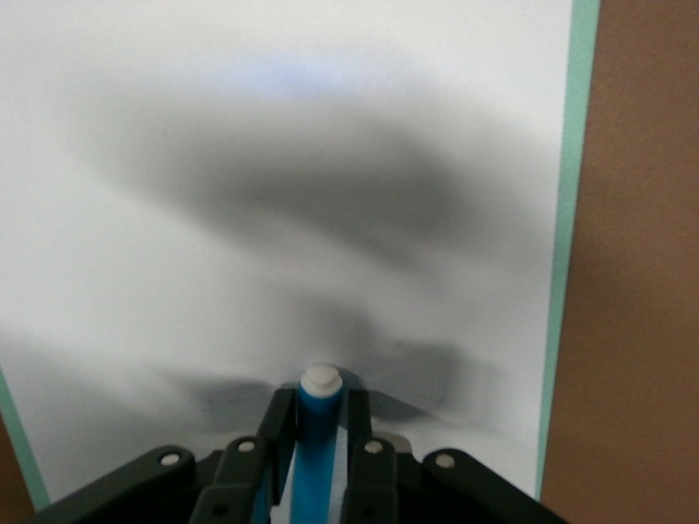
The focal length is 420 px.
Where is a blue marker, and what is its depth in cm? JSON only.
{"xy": [317, 448], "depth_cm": 14.9}
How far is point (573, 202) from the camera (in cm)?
13.7
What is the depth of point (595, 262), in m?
0.14
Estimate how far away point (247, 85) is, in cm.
13.0
